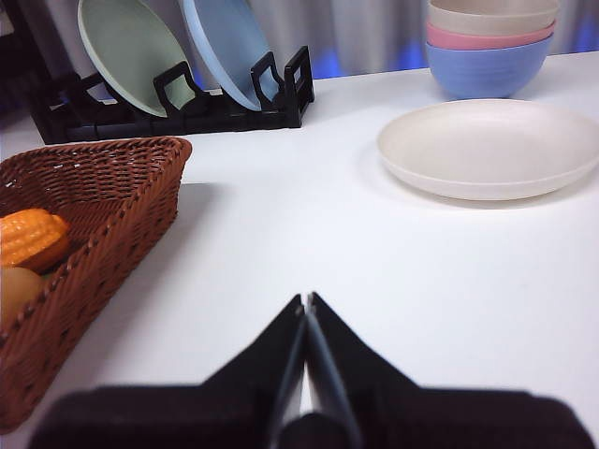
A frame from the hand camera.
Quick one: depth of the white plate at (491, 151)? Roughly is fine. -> 42cm
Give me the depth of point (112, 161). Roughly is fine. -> 41cm
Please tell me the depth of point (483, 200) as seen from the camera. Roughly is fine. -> 36cm
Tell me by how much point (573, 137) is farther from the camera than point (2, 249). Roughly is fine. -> 10cm
